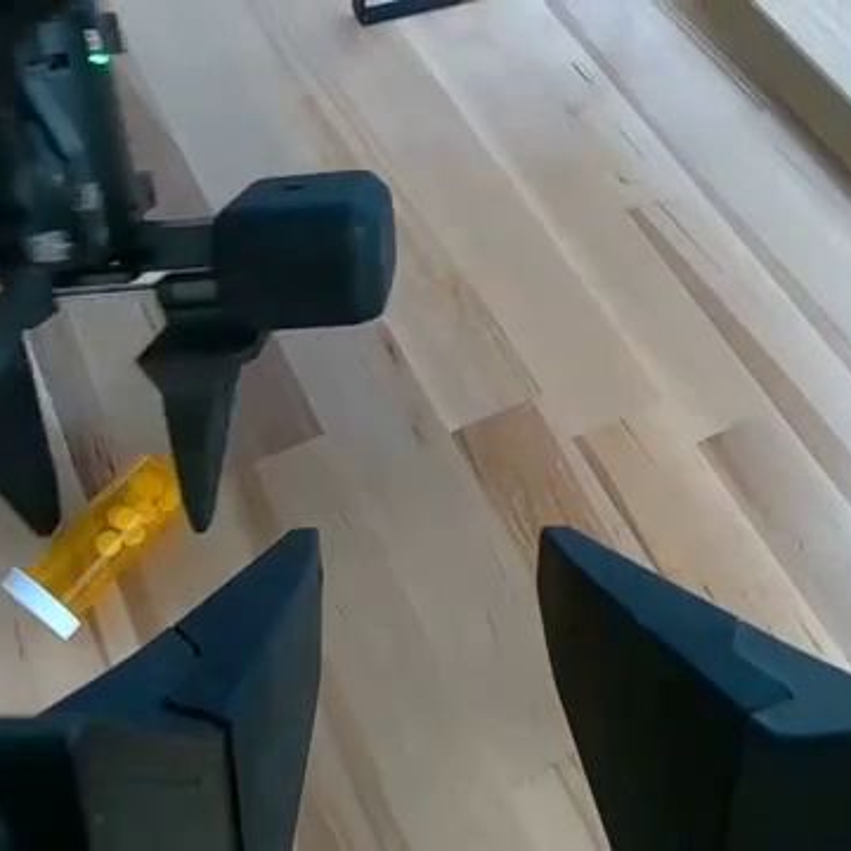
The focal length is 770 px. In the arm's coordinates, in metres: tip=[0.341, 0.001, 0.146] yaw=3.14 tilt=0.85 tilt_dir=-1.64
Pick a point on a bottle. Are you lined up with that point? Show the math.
Bottle: pixel (100, 544)
Going straight down, the gripper lands at: (366, 710)
Gap right in the picture ≈ -0.088 m
Gap up in the picture ≈ 0.048 m
Picture right, in the arm's axes = (cos(yaw), sin(yaw)) = (cos(3.14), sin(3.14)) = (-1.000, 0.002)
Picture up, in the arm's axes = (-sin(yaw), cos(yaw)) = (-0.002, -1.000)
Move = gap right × picture right + gap up × picture up = -0.088 × (-1.000, 0.002) + 0.048 × (-0.002, -1.000) = (0.088, -0.048) m
Target = tip + move = (0.341, 0.001) + (0.088, -0.048) = (0.429, -0.047) m
Distance to move = √(0.088² + (-0.048)²) = 0.100 m
Lined up (within 0.02 m)? 0.100 ≥ 0.02, so no
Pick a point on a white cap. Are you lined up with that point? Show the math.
White cap: pixel (27, 592)
Going straight down, the gripper lands at: (366, 710)
Gap right in the picture ≈ -0.104 m
Gap up in the picture ≈ 0.029 m
Picture right, in the arm's axes = (cos(yaw), sin(yaw)) = (cos(3.14), sin(3.14)) = (-1.000, 0.002)
Picture up, in the arm's axes = (-sin(yaw), cos(yaw)) = (-0.002, -1.000)
Move = gap right × picture right + gap up × picture up = -0.104 × (-1.000, 0.002) + 0.029 × (-0.002, -1.000) = (0.104, -0.029) m
Target = tip + move = (0.341, 0.001) + (0.104, -0.029) = (0.445, -0.028) m
Distance to move = √(0.104² + (-0.029)²) = 0.108 m
Lined up (within 0.02 m)? 0.108 ≥ 0.02, so no
